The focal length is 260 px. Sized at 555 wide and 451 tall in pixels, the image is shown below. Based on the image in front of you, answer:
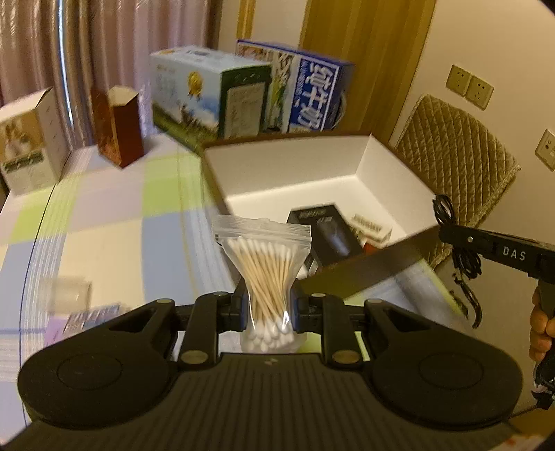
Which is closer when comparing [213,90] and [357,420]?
[357,420]

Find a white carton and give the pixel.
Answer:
[28,145]

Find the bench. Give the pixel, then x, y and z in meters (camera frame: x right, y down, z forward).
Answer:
(103,224), at (-0.281, 0.007, 0.367)

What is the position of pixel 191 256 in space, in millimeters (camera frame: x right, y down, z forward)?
(-116, 52, 360)

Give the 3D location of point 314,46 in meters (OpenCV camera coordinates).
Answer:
(0.108, -0.450, 0.554)

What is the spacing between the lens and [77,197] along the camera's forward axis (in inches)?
15.54

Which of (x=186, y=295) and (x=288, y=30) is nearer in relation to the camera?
(x=186, y=295)

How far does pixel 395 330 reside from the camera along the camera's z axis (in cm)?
6.9

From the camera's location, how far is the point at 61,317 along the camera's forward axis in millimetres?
246

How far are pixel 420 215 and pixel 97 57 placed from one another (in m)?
1.44

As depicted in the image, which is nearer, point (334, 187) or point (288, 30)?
point (334, 187)

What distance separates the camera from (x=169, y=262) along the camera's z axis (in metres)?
0.35

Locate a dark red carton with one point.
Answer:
(118, 125)

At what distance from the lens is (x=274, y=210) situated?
44.7 cm

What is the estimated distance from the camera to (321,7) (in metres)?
0.47

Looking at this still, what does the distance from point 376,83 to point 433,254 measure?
2.004 feet

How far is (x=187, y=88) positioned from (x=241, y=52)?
0.21 metres

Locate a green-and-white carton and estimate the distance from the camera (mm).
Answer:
(211,94), 403 mm

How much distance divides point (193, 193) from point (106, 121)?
0.758 feet

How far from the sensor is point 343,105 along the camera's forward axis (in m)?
0.53

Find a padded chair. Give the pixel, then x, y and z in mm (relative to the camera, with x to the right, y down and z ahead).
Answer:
(457, 152), at (589, -217, 647)

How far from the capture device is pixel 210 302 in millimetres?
95

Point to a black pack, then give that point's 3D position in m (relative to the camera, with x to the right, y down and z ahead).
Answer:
(325, 236), at (0.076, 0.022, 0.362)
